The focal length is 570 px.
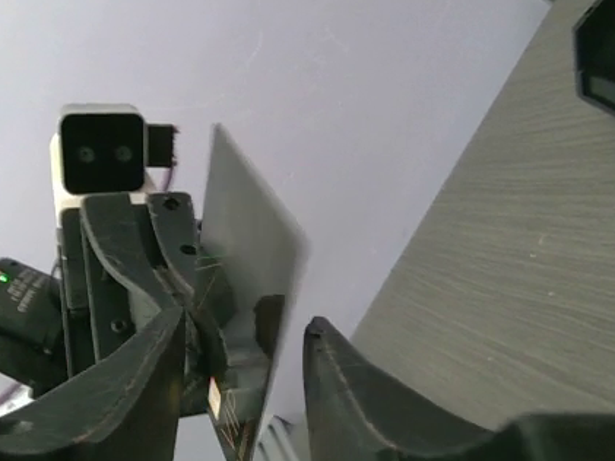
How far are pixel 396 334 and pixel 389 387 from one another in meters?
0.569

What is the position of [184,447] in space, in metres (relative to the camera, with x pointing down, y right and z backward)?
(0.306, -0.173, -0.779)

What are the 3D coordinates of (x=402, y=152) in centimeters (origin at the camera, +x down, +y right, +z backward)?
(-10.7, 12.9, -81.5)

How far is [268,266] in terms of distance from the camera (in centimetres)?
12.6

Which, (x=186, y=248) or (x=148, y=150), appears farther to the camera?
(x=148, y=150)

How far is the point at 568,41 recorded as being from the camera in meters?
0.685

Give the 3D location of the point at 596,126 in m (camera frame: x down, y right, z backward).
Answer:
(-0.095, 0.263, -0.553)

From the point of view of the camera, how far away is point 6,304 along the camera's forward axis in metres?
0.291

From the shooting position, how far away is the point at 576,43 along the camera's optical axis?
0.527 m

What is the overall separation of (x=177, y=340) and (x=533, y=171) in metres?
0.537

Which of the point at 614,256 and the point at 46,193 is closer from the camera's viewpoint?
the point at 614,256

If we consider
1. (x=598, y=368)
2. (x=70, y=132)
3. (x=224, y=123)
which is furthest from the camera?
(x=224, y=123)

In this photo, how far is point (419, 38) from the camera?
81.1 centimetres

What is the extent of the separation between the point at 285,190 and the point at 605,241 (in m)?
0.416

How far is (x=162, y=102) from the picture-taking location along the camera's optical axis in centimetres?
72.9

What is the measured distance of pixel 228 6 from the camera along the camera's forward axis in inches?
29.26

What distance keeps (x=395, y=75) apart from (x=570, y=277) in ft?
1.405

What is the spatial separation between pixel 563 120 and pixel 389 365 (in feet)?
1.010

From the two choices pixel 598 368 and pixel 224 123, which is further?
pixel 224 123

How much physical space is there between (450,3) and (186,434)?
70.1cm

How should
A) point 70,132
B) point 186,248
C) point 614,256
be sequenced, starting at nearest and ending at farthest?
point 186,248
point 70,132
point 614,256

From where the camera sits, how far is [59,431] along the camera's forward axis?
0.069 metres

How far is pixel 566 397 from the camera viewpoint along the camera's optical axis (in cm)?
40.6
